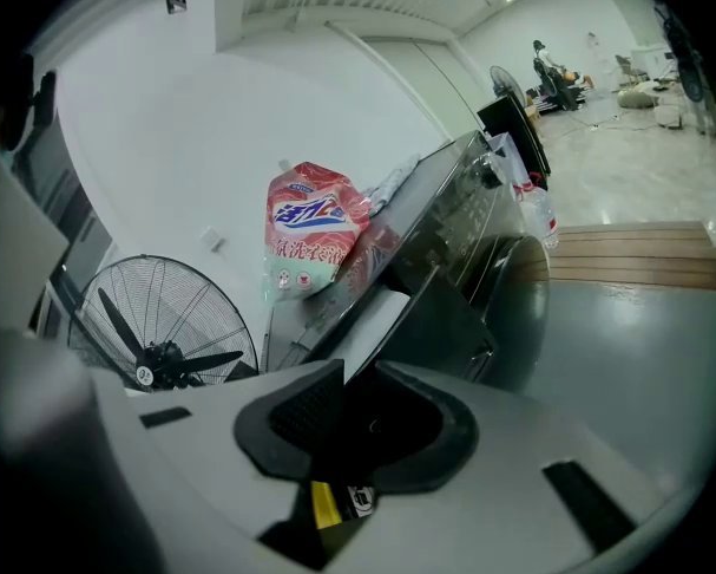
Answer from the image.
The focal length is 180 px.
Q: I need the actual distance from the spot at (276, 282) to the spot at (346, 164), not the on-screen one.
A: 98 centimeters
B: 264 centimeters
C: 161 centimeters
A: A
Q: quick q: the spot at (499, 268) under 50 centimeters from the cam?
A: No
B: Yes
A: B
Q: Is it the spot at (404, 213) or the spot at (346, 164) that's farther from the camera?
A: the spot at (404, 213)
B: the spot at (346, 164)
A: B
